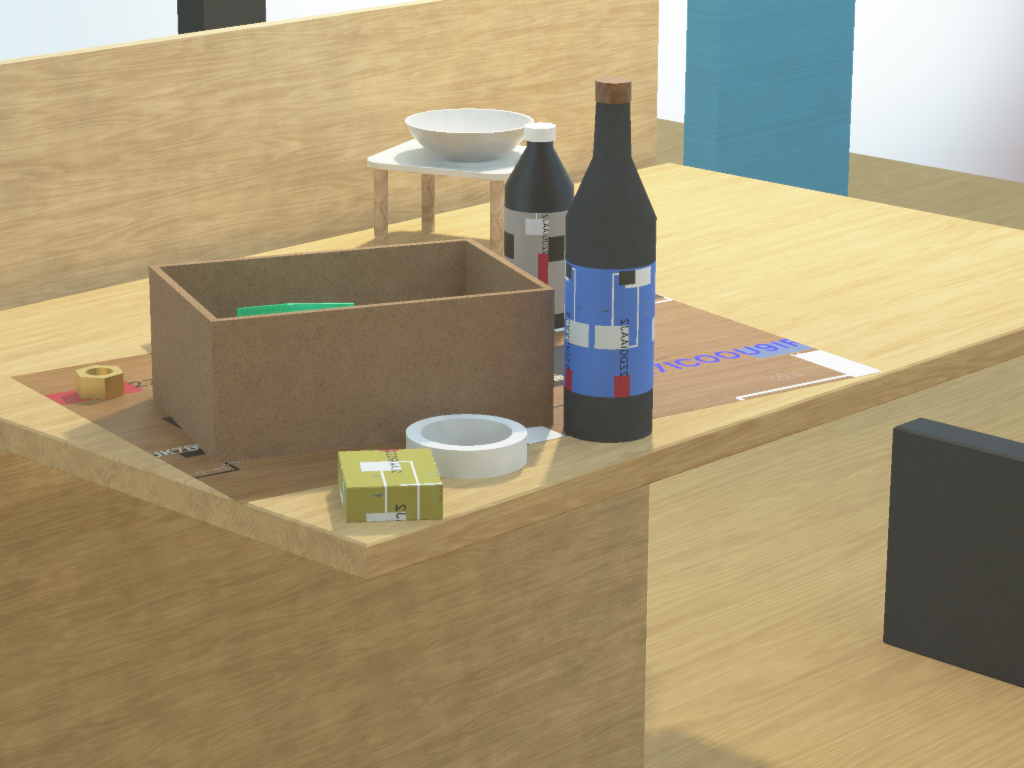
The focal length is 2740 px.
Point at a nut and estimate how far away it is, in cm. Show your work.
Pixel: (99, 382)
Endpoints: (76, 382), (123, 382)
Apparent size = 123 − 76 = 47 px
Physical size ≈ 4.1 cm
Depth = focal length × physical size / apparent size = 2740 × 4.1 / 47 = 239.0 cm
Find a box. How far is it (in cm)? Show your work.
Pixel: (389, 485)
Endpoints: (339, 487), (441, 483)
Apparent size = √((441 − 339)² + (487 − 483)²) = 102 px
Physical size ≈ 7.8 cm
Depth = focal length × physical size / apparent size = 2740 × 7.8 / 102 = 209.5 cm
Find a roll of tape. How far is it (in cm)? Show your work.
Pixel: (471, 444)
Endpoints: (406, 446), (526, 446)
Apparent size = 526 − 406 = 120 px
Physical size ≈ 9.8 cm
Depth = focal length × physical size / apparent size = 2740 × 9.8 / 120 = 223.8 cm
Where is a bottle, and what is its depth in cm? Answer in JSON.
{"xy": [539, 212], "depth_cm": 261.6}
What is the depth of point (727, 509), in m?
4.761
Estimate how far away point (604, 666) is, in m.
3.571
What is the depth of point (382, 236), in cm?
293.2
